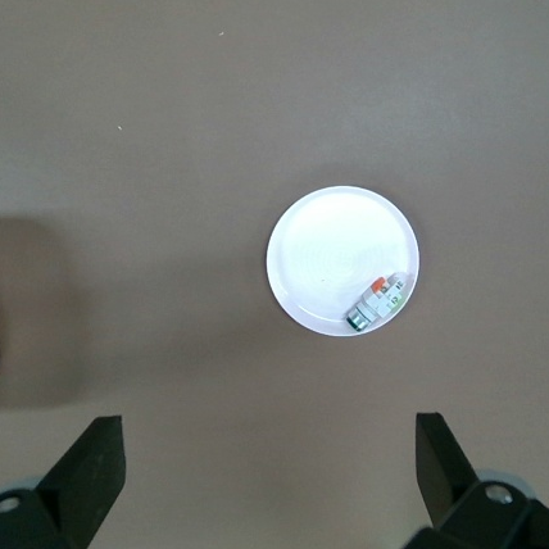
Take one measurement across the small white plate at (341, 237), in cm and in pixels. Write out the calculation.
Physical size: about 18.4 cm
Opposite edges: (267, 261), (418, 261)
Size in the image = 418 - 267 = 151 px
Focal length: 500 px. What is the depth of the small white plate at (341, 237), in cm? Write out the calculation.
Depth = focal length * physical size / size in the image = 500 * 18.4 / 151 = 60.9 cm
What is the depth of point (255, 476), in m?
0.656
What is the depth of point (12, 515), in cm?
10.0
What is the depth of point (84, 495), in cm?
12.2
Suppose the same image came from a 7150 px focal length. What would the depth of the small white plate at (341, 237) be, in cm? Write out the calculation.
Depth = focal length * physical size / size in the image = 7150 * 18.4 / 151 = 871.3 cm
